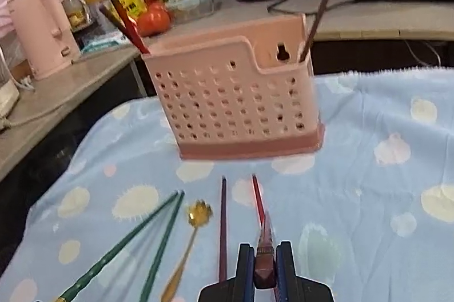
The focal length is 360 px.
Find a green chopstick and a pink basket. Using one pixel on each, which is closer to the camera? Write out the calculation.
Green chopstick: at (154, 268), depth ≈ 31.5 cm
Pink basket: at (230, 100), depth ≈ 37.8 cm
Compare the depths: 31.5 < 37.8
Closer to the camera: green chopstick
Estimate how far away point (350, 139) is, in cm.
40.5
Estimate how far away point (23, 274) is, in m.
0.335
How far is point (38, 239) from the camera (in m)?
0.378
